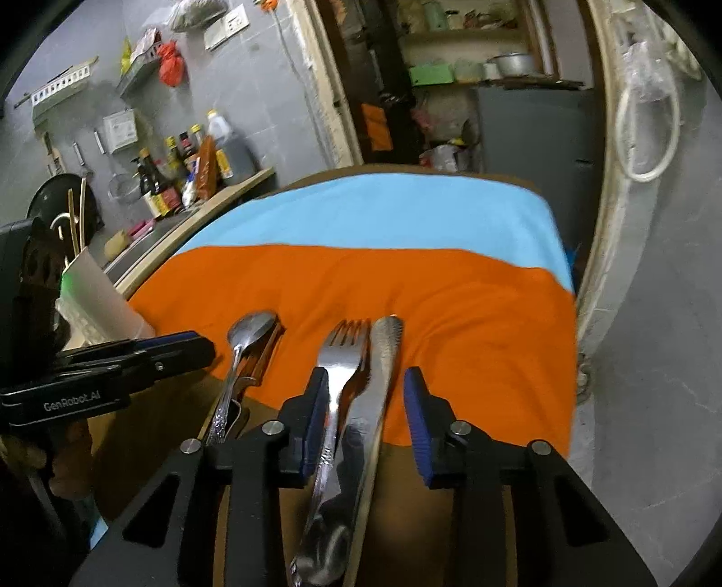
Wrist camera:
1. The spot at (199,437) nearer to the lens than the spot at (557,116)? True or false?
true
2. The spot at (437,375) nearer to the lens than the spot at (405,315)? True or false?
true
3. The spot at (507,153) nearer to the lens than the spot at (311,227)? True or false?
false
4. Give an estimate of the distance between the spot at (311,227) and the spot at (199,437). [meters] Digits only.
0.232
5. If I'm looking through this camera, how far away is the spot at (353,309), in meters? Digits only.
0.196
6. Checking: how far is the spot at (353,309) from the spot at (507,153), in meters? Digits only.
0.921
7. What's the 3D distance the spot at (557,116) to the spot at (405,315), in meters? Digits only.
0.977
